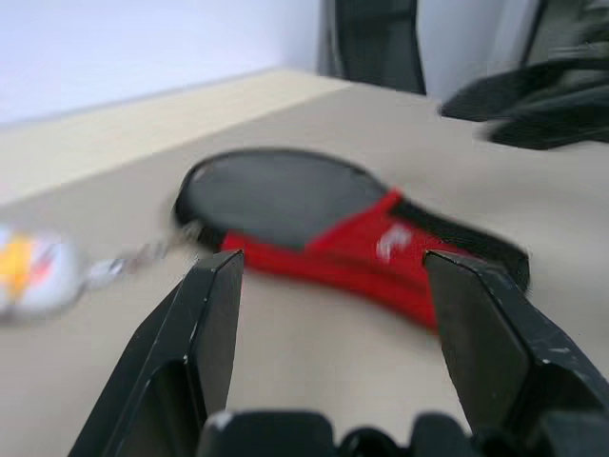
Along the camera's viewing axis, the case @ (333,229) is 0.263 m out.
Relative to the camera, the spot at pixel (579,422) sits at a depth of 0.056 m.
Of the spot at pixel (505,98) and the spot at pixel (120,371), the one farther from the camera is the spot at pixel (505,98).
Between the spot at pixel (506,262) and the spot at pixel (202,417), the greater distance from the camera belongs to the spot at pixel (506,262).
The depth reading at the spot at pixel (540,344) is 0.063 m.
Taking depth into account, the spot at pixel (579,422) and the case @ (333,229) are 0.210 m apart.
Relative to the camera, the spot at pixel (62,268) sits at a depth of 0.215 m.
